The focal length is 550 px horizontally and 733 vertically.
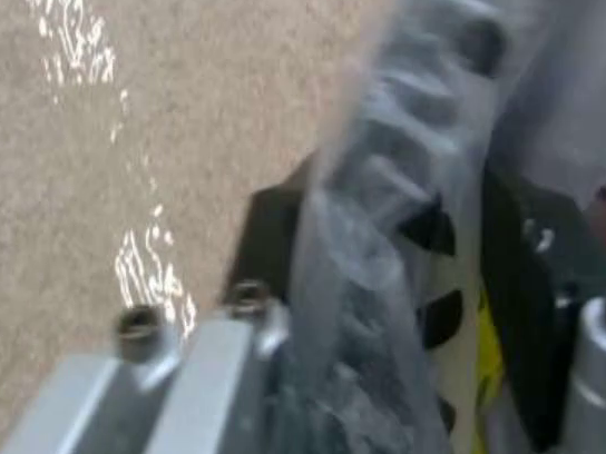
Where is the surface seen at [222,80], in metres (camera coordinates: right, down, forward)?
(-0.050, -0.070, 0.351)

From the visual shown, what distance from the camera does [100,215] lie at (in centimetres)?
33.4

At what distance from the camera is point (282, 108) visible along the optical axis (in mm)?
343

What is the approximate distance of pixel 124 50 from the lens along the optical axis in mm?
361

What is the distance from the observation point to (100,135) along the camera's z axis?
347 mm

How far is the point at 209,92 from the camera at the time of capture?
13.74 inches

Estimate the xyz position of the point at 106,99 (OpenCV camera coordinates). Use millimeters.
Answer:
(-122, -60, 353)

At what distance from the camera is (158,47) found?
360mm

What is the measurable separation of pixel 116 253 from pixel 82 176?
44 millimetres

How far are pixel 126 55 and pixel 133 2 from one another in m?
0.030

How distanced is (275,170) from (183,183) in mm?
55

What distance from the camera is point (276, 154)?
1.100 feet

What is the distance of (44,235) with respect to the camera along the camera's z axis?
33.4 centimetres

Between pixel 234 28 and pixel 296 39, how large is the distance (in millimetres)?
42

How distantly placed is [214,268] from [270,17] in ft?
0.433

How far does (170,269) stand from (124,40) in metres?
0.124

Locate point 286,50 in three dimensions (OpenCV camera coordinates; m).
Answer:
(-0.009, -0.086, 0.354)

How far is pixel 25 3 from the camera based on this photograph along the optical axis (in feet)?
1.233
